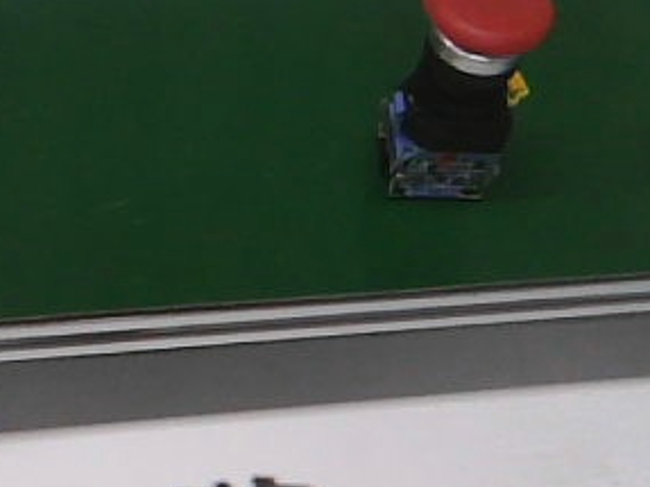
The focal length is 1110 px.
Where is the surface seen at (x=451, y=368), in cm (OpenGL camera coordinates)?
(4.8, -4.7, -42.2)

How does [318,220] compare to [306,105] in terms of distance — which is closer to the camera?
[318,220]

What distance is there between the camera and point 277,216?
0.362 meters

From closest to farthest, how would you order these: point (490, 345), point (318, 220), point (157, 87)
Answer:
point (318, 220) < point (157, 87) < point (490, 345)

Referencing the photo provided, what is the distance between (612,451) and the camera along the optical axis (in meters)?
0.411

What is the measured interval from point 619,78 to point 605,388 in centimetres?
11.6

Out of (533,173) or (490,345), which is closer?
(533,173)

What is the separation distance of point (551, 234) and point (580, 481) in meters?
0.093

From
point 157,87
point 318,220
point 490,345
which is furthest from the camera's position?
point 490,345

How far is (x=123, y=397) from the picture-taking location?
0.390m

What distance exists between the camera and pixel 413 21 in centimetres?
42.8

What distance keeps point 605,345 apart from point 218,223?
172 mm

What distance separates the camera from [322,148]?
0.382 m

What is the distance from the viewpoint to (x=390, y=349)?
42.2cm

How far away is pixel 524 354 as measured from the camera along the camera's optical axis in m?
0.431

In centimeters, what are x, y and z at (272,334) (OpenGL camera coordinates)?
(-1.6, -2.9, -35.0)

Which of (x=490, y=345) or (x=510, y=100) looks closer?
(x=510, y=100)

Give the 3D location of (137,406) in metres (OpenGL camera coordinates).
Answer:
(-0.067, -0.058, -0.389)

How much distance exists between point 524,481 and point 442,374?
0.161ft

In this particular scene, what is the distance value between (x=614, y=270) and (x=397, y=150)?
0.267 feet

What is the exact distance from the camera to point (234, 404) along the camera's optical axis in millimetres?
397

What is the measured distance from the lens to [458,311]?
0.361 meters

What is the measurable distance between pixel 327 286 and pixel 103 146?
0.294 ft
